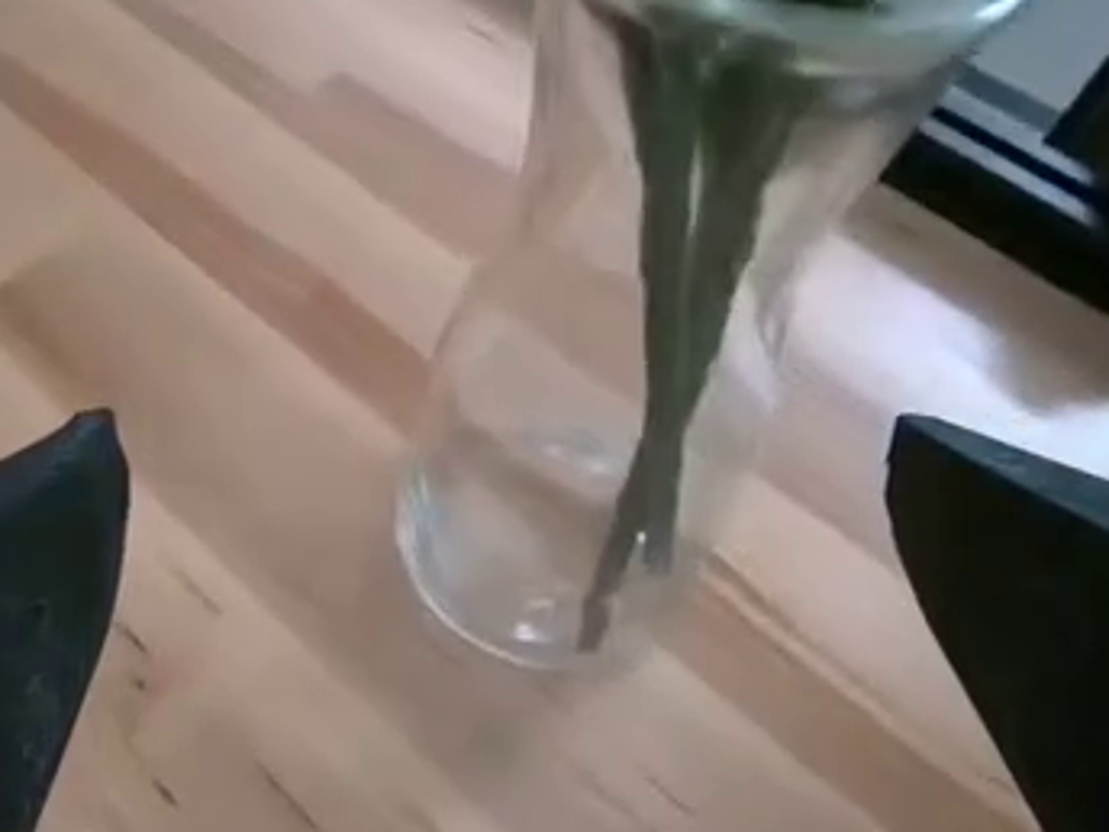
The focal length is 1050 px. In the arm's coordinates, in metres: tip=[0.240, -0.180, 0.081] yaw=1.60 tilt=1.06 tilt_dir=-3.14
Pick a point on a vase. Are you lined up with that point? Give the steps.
Vase: pixel (662, 159)
Where the gripper would land if it went straight down: (470, 728)
Offset right in the image ≈ 0.012 m
Offset up in the image ≈ 0.020 m
Image right, in the arm's axes = (cos(yaw), sin(yaw)) = (cos(1.60), sin(1.60)) = (-0.029, 1.000)
Image up, in the arm's axes = (-sin(yaw), cos(yaw)) = (-1.000, -0.029)
Move = offset right * image right + offset up * image up = 0.012 * (-0.029, 1.000) + 0.020 * (-1.000, -0.029) = (-0.020, 0.011) m
Target = tip + move = (0.240, -0.180) + (-0.020, 0.011) = (0.220, -0.169) m
Length of the move = sqrt((-0.020)^2 + 0.011^2) = 0.023 m
Lined up (within 0.02 m)? 0.023 >= 0.02, so no
